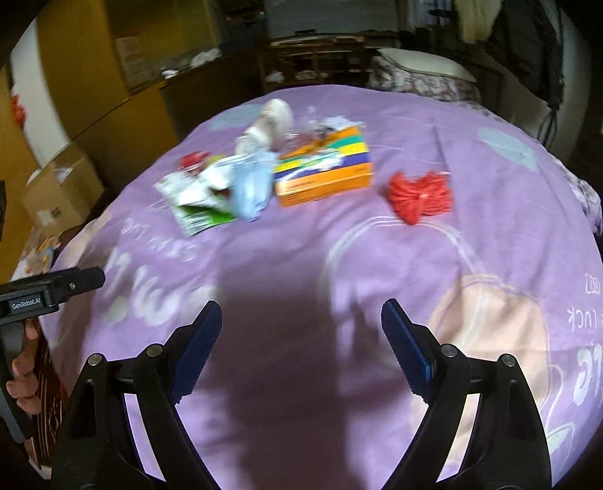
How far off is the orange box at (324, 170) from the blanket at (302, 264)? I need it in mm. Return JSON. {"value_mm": 101}
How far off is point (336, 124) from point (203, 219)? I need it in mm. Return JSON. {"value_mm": 227}
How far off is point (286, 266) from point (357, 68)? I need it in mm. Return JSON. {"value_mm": 3073}
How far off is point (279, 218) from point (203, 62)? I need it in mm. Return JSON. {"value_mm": 1174}
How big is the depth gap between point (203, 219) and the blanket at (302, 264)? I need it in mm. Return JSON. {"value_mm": 36}
